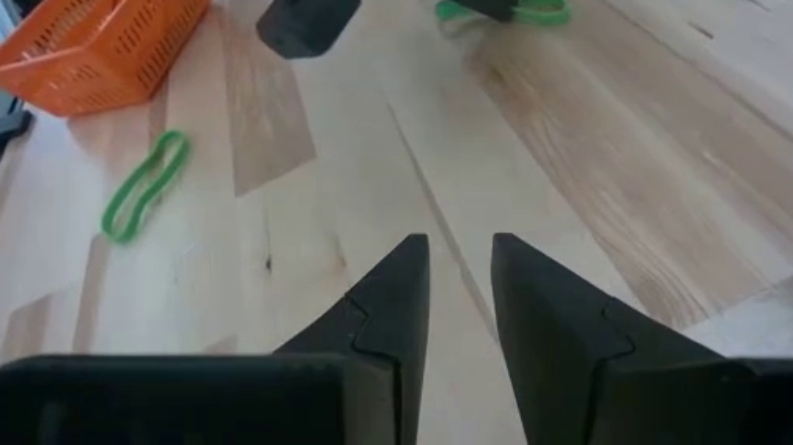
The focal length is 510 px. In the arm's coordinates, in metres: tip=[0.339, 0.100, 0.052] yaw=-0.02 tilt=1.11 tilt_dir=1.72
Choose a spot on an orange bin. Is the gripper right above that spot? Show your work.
Orange bin: at (84, 60)
Spot straight below the gripper: (518, 366)
Error right in the image ≈ -0.233 m
Error up in the image ≈ 0.195 m
Image right, in the arm's axes = (cos(yaw), sin(yaw)) = (cos(-0.02), sin(-0.02)) = (1.000, -0.020)
Image up, in the arm's axes = (-sin(yaw), cos(yaw)) = (0.020, 1.000)
Move = error right * image right + error up * image up = -0.233 * (1.000, -0.020) + 0.195 * (0.020, 1.000) = (-0.229, 0.200) m
New position = tip + move = (0.339, 0.100) + (-0.229, 0.200) = (0.110, 0.300) m
Distance to move = sqrt((-0.229)^2 + 0.200^2) = 0.304 m
Lined up (within 0.02 m)? 0.304 >= 0.02, so no
